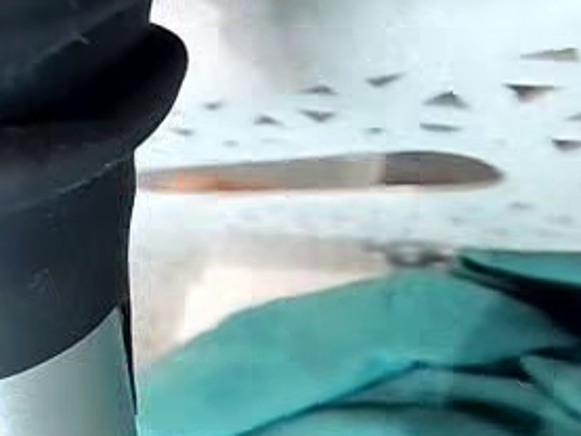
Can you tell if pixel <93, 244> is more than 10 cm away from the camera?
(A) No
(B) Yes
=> A
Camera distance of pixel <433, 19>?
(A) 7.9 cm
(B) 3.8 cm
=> A
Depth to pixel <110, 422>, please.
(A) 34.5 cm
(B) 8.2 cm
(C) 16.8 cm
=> B
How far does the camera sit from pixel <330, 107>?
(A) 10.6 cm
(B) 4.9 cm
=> A
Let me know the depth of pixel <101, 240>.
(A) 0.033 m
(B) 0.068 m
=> B
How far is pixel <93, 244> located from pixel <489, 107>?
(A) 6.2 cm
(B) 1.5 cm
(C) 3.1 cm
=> A
